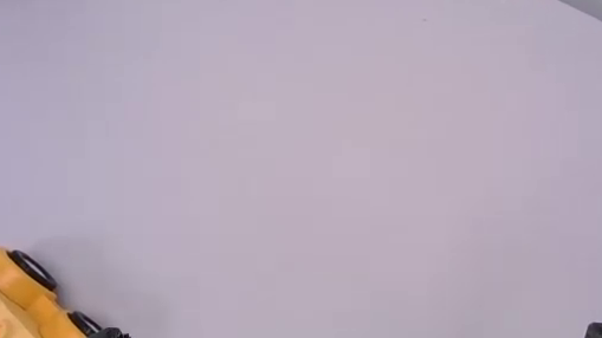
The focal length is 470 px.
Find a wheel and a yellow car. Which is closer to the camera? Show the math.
Wheel: pixel (34, 271), depth ≈ 22.1 cm
Yellow car: pixel (21, 325), depth ≈ 19.4 cm
Comparison: 19.4 < 22.1
Closer: yellow car
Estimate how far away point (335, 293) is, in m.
0.240
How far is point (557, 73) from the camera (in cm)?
32.6
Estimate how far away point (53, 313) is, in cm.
20.6
